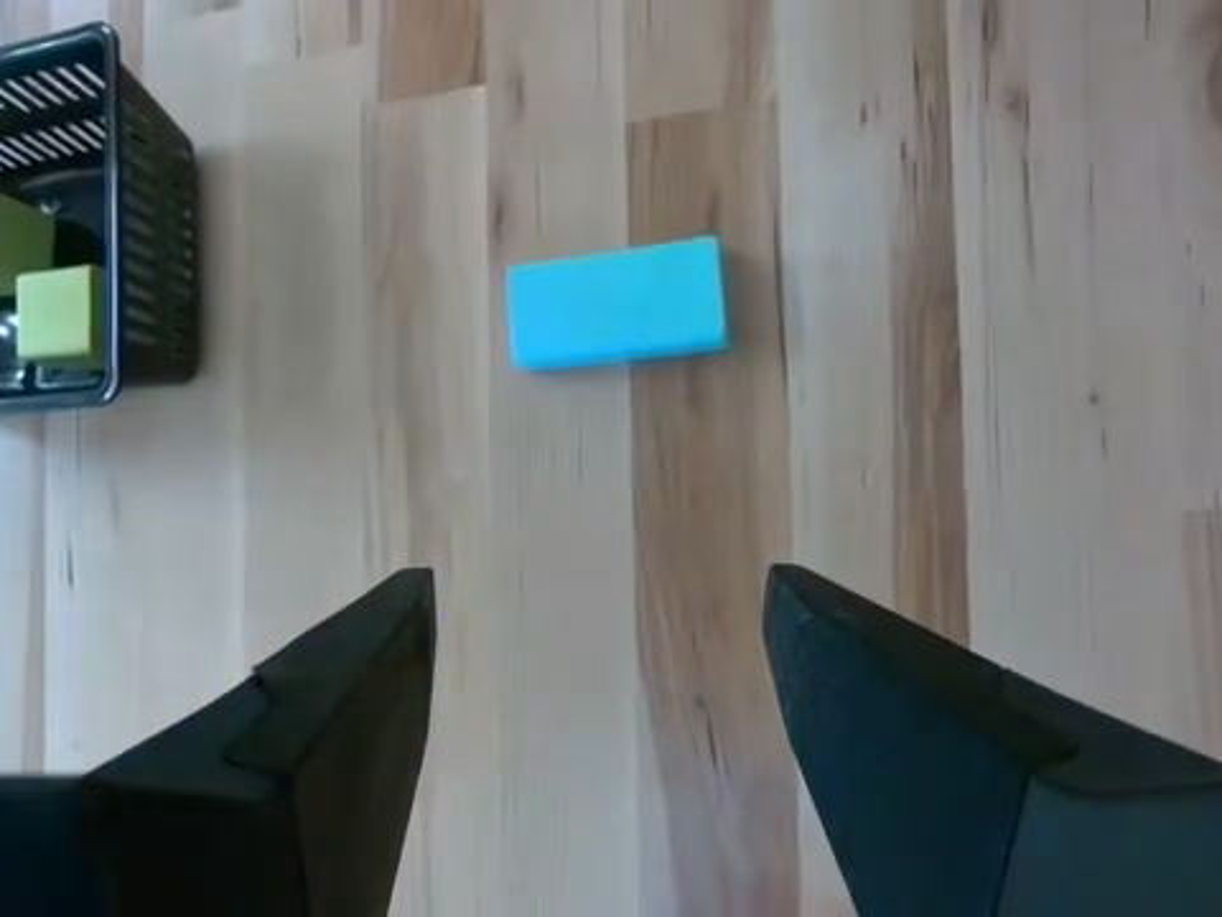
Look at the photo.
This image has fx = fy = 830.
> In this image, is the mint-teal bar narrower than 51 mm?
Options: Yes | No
Yes
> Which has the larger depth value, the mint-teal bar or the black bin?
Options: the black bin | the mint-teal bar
the black bin
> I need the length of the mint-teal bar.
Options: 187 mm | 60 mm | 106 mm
60 mm
